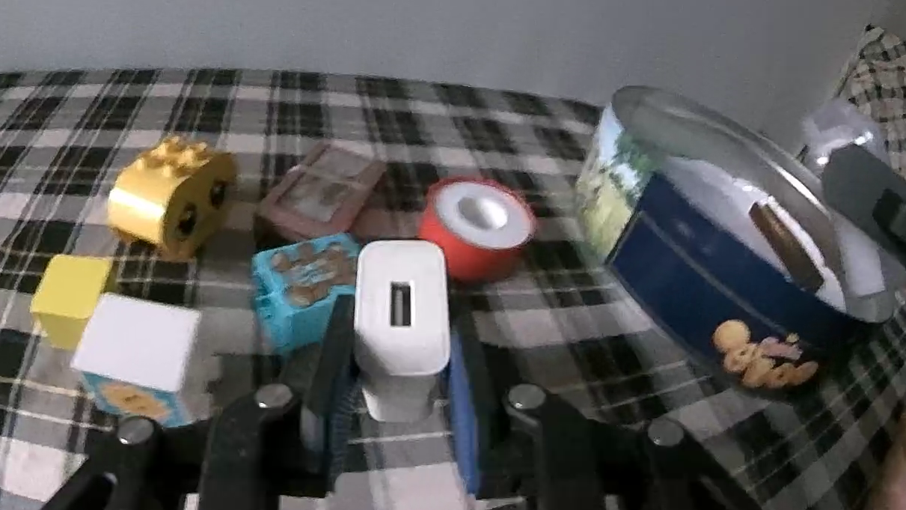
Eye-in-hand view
Prompt: Let me know whether the red tape roll exceeds 3 centimeters in width.
Response: yes

Prompt: Which is more close to camera, the yellow cube at <71, 285> or the yellow toy at <167, 201>? Tell me briefly.
Response: Looks like the yellow cube.

Prompt: From where this photo was taken, how far away is the red tape roll? (in centimeters) Answer in a sentence.
Response: It's 23.1 centimeters away.

